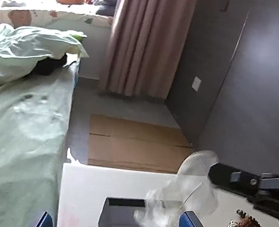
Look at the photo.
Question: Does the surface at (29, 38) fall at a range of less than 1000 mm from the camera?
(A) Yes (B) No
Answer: A

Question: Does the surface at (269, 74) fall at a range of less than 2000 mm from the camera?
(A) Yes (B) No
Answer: A

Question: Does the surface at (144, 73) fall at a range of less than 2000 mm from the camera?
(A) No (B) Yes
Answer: B

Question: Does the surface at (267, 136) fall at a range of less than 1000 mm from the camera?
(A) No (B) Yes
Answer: B

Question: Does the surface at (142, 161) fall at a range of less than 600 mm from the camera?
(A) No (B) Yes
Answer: A

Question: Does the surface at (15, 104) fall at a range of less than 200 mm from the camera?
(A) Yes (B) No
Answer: B

